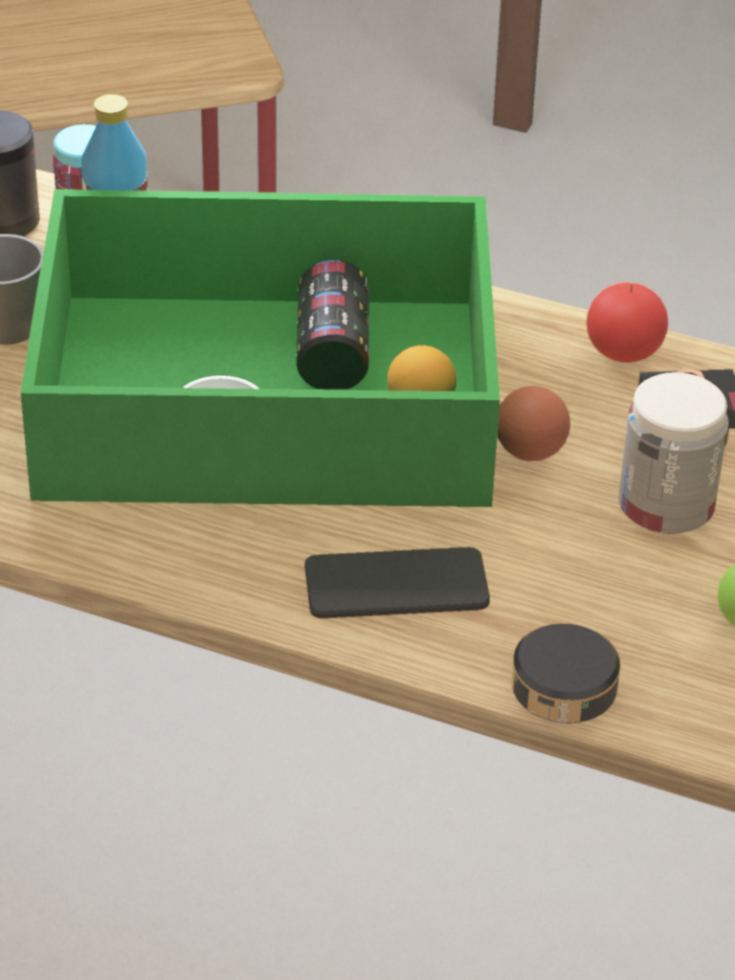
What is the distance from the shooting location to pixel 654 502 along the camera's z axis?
2075mm

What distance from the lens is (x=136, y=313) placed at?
231.5 cm

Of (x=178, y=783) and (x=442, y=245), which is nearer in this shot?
(x=442, y=245)

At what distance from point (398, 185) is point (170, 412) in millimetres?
2116

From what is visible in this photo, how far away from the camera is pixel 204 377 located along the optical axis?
224.4 centimetres

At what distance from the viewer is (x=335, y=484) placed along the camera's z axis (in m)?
2.104

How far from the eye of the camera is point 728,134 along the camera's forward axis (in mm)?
4248

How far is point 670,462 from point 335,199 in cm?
43.3

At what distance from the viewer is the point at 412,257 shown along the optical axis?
7.553 ft

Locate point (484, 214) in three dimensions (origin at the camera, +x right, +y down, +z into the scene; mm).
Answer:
(108, -253, 2246)

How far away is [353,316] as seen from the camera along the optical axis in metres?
2.219

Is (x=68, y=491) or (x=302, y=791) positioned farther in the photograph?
(x=302, y=791)

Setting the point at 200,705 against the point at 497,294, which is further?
the point at 200,705

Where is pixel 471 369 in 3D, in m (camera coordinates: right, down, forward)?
(0.096, -0.111, 2.262)

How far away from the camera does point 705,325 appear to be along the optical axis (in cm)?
383.2

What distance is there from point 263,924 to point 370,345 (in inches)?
36.24

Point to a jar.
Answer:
[673, 453]

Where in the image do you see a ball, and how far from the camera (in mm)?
(533, 423), 2124 mm

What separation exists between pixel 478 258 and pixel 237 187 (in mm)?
1939
